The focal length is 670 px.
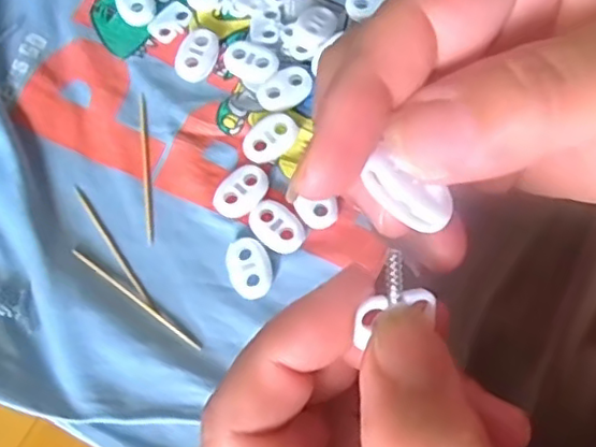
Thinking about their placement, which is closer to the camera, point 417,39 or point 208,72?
point 417,39

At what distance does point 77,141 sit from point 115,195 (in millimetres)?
28

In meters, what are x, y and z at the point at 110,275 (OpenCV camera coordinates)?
(-0.069, 0.019, 0.249)

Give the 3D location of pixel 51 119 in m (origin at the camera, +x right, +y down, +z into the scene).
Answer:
(-0.098, -0.041, 0.268)

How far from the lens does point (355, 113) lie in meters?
0.125

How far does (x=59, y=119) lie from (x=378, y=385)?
192 mm

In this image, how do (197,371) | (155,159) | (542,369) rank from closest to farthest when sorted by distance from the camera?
1. (542,369)
2. (197,371)
3. (155,159)

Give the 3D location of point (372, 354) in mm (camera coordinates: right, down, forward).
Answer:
(15, 26, 134)

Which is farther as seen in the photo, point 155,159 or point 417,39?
point 155,159

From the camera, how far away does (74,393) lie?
0.233m

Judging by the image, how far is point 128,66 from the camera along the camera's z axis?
275 millimetres

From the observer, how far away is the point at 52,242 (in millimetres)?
250

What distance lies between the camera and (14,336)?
0.243 metres

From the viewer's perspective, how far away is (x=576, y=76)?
0.122 m

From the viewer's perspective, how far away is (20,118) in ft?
0.884

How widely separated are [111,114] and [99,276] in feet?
0.216

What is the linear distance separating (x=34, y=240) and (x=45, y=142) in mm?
43

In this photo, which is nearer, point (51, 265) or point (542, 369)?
point (542, 369)

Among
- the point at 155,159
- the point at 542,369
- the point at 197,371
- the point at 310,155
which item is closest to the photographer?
the point at 310,155

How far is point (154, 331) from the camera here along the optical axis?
240 mm

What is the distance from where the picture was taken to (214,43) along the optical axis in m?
0.271
